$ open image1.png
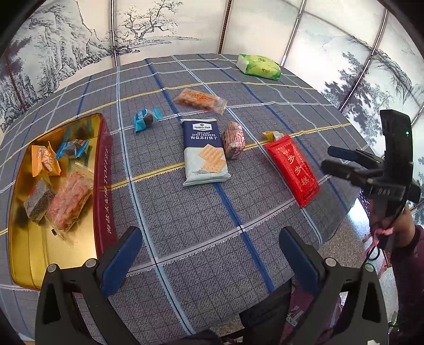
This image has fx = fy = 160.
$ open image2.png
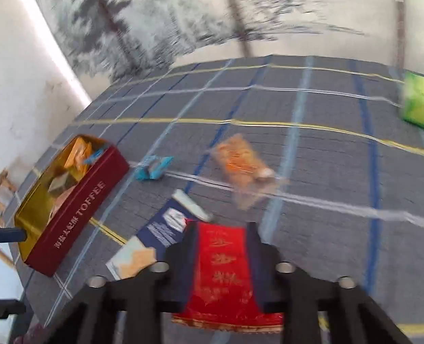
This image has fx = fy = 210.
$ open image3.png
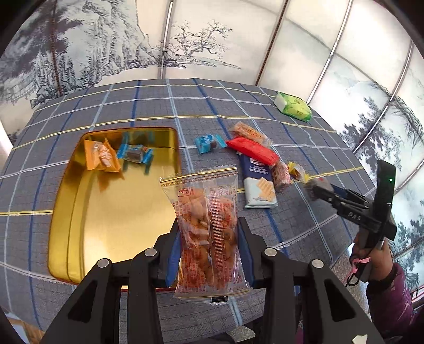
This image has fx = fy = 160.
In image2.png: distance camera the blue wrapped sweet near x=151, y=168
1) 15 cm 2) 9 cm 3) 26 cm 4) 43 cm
3)
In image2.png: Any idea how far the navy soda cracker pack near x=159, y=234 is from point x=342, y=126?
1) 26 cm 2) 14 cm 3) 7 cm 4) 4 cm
1)
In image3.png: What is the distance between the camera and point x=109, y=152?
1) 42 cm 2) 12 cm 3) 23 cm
3)
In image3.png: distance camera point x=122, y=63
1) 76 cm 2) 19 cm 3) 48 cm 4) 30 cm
3)
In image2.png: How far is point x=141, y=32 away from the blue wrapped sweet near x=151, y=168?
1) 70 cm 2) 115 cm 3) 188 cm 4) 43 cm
1)
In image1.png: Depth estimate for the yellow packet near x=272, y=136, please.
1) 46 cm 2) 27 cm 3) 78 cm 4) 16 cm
2)
